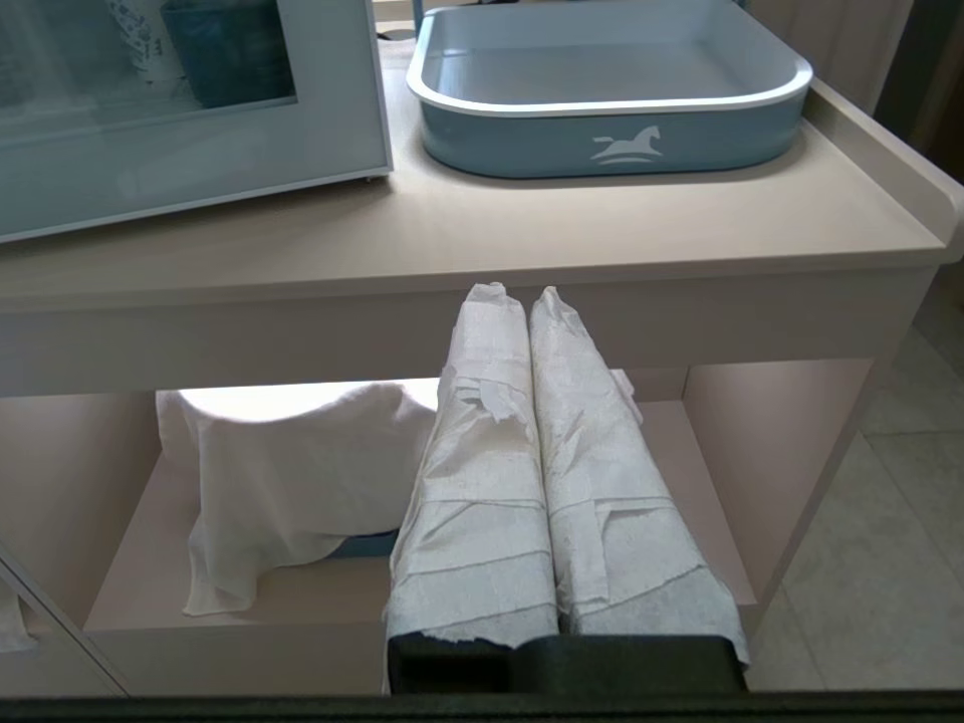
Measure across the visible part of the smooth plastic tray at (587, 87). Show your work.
Physical span ≈ 31.8 cm
Opposite edges: (415, 94), (811, 79)
Span in the image = √((811 − 415)² + (94 − 79)²) = 396 px
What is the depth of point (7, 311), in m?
0.452
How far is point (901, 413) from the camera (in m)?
1.512
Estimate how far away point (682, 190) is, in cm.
50.8
